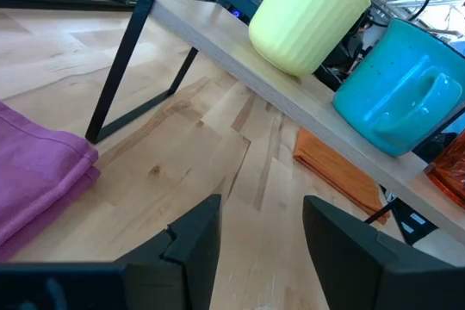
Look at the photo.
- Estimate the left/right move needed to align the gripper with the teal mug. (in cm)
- right 16.5 cm
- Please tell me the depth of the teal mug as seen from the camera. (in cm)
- 27.5 cm
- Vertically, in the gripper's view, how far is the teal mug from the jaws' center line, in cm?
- up 3.2 cm
